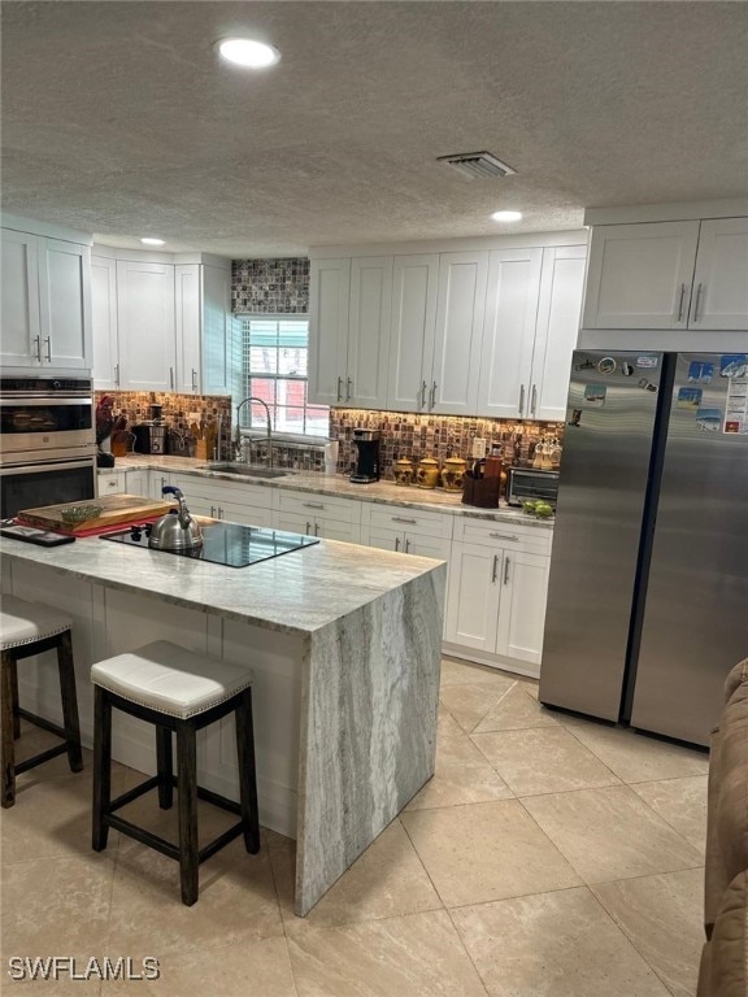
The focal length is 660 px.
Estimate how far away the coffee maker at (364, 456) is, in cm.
460.2
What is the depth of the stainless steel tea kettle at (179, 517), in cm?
258.6
